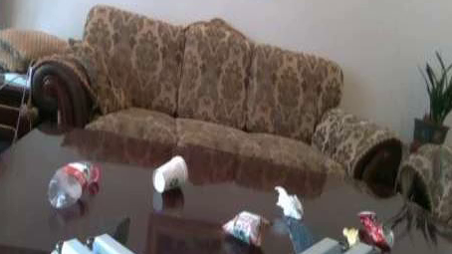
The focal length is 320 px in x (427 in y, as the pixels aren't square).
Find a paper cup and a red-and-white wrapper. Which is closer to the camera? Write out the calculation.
Paper cup: pixel (170, 176), depth ≈ 100.8 cm
Red-and-white wrapper: pixel (246, 226), depth ≈ 82.4 cm
Compare the depths: 82.4 < 100.8
Answer: red-and-white wrapper
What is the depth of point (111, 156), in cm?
121.6
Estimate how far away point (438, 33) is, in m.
2.911
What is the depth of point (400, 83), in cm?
294.0
